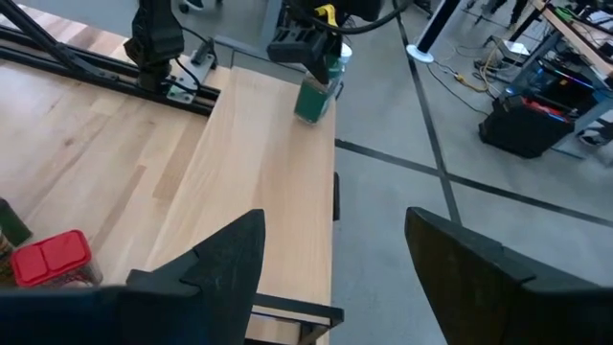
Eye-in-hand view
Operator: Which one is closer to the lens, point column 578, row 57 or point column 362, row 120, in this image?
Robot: Point column 362, row 120
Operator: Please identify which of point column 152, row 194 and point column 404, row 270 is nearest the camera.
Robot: Point column 152, row 194
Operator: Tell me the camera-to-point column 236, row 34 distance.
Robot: About 2.4 m
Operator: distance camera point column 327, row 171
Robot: About 0.5 m
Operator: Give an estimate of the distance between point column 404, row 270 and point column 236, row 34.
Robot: About 2.1 m
